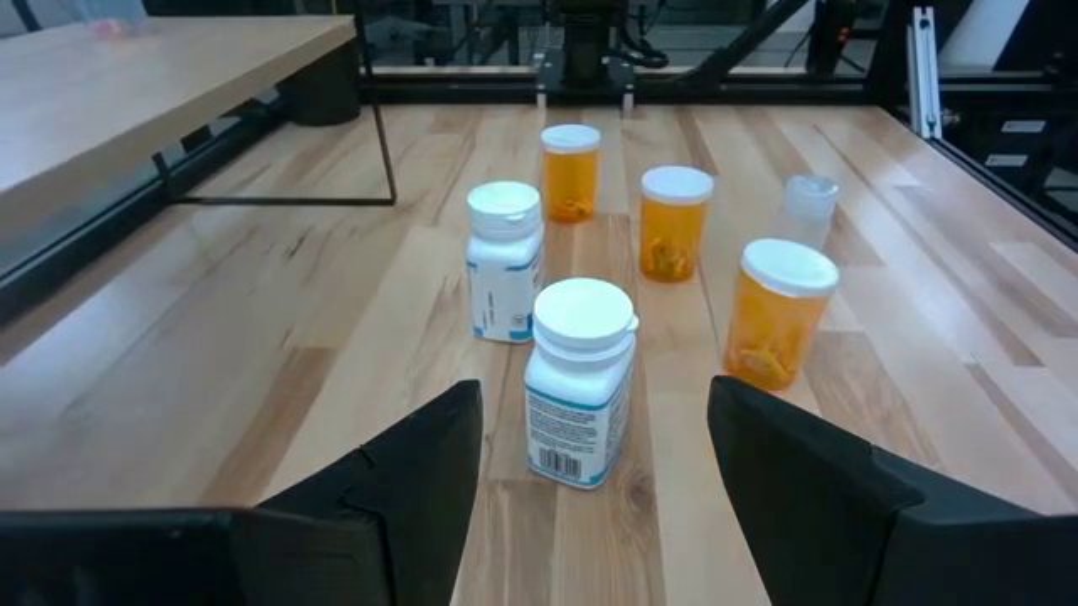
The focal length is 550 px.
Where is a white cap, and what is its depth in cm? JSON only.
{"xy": [792, 270], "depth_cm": 25.6}
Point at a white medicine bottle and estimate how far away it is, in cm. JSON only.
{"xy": [802, 221], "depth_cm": 35.1}
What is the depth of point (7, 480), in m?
0.252
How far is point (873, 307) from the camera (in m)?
0.346
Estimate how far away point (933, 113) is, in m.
0.590
